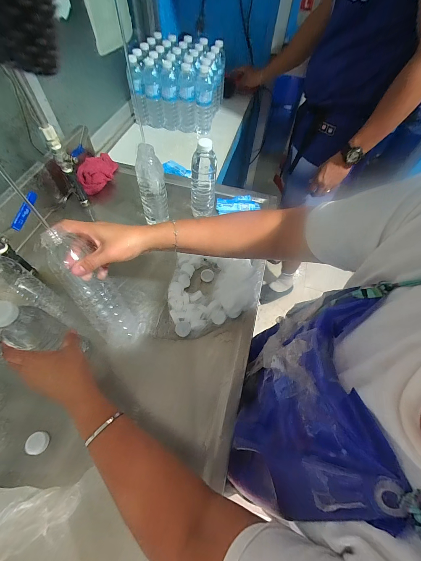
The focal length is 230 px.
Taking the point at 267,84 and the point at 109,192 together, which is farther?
the point at 267,84

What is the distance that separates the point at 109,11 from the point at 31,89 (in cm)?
52.7

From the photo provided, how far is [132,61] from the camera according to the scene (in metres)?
0.825

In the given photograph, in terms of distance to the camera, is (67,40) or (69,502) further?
(67,40)

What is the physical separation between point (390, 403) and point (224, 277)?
40.0 cm

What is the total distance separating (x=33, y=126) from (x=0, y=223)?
291 mm

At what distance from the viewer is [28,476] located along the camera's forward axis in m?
0.355

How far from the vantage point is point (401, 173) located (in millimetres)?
1395

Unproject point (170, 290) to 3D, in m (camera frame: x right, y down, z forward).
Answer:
(-0.089, 0.023, 0.519)

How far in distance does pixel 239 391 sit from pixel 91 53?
104.5 centimetres

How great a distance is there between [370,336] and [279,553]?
17.8 centimetres

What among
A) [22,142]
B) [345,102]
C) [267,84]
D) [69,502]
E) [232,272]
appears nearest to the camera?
[69,502]

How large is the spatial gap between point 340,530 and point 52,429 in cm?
43.9

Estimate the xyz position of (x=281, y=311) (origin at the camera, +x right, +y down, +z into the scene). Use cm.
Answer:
(45.6, 20.2, 150.7)

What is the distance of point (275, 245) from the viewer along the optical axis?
0.369m

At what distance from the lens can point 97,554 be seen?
290 millimetres

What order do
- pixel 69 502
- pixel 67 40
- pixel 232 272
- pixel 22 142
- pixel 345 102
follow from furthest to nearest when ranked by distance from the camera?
pixel 345 102, pixel 67 40, pixel 22 142, pixel 232 272, pixel 69 502

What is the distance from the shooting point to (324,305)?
26.6cm

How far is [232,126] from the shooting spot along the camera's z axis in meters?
1.036

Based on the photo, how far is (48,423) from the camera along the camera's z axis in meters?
0.403

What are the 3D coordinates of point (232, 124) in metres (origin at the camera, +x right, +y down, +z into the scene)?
(0.096, -0.688, 1.035)

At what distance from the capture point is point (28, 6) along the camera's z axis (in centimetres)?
61.3
